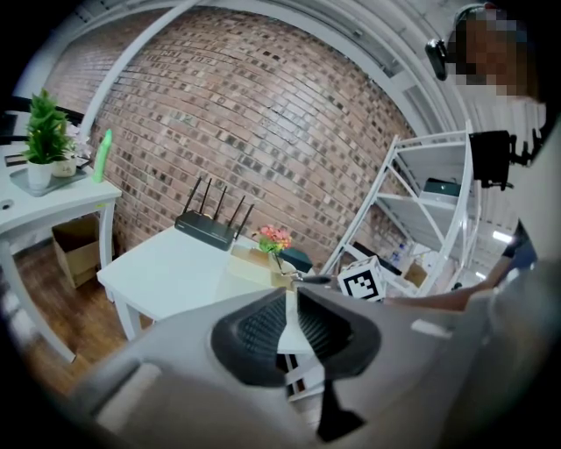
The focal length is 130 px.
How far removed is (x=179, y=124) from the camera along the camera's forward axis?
523mm

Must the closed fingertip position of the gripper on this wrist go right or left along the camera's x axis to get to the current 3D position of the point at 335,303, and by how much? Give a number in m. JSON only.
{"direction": "right", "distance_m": 0.024}

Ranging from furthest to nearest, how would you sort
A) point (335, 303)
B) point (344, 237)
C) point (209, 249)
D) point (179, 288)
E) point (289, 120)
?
point (344, 237) > point (289, 120) > point (209, 249) > point (179, 288) > point (335, 303)

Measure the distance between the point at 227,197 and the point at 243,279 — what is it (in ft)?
1.843

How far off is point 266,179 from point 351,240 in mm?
738

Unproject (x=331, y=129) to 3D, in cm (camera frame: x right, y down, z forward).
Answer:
(30.0, -58.6, 70.0)

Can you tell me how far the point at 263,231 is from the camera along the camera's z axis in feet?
1.740

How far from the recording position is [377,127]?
2.434 feet

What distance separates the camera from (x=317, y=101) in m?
0.635

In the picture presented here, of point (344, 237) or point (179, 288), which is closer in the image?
point (179, 288)

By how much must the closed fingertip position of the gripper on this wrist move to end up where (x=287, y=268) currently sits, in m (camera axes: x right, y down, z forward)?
(0.003, 0.092, 0.294)

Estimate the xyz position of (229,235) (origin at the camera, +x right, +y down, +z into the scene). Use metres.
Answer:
(-0.249, 0.058, 0.576)

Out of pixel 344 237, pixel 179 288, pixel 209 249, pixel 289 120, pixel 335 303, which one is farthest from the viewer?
pixel 344 237

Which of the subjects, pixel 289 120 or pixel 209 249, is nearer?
pixel 209 249

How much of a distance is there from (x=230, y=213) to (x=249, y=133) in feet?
1.503

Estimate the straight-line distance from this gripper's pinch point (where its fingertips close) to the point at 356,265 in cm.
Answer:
18.3

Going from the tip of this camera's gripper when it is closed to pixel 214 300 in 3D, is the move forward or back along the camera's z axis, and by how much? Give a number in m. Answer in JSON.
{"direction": "forward", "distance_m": 0.174}

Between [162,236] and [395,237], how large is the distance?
1.633 meters

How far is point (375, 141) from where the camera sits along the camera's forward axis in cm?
76.8

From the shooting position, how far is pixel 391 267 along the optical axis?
60.6cm

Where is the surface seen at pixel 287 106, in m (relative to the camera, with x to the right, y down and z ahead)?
(0.019, -0.675, 0.620)

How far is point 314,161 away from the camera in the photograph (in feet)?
2.417

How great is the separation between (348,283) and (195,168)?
0.828 m

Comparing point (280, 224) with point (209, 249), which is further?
point (280, 224)

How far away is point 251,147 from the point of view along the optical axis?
652 millimetres

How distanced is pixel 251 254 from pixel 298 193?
1.709ft

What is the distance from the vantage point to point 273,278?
32.6 centimetres
